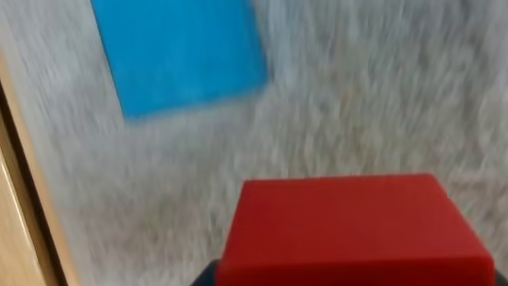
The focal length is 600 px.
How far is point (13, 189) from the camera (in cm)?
21.4
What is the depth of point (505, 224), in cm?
22.1
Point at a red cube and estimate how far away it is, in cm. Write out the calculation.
Pixel: (347, 267)
Endpoints: (219, 266), (493, 266)
Size in the image = 493 - 219 = 274 px
Actual size: about 3.8 cm
Distance from the camera = focal length * actual size / size in the image = 600 * 3.8 / 274 = 8.3 cm
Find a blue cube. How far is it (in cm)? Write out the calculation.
Pixel: (177, 23)
Endpoints: (105, 52), (252, 13)
Size in the image = sqrt((252 - 105)^2 + (52 - 13)^2) = 152 px
Actual size: about 4.2 cm
Distance from the camera = focal length * actual size / size in the image = 600 * 4.2 / 152 = 16.6 cm
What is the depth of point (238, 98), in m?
0.211
